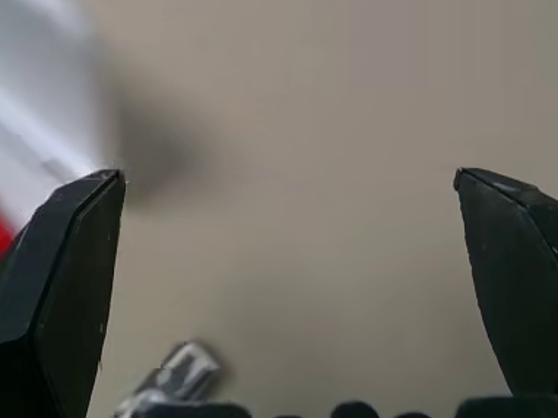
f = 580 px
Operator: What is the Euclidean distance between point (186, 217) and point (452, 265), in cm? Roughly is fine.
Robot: 10 cm
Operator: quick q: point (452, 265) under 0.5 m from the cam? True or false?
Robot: true
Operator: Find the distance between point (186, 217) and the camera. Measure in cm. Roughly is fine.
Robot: 23 cm
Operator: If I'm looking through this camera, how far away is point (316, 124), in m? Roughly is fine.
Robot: 0.24 m
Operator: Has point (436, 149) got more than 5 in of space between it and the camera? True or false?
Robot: true
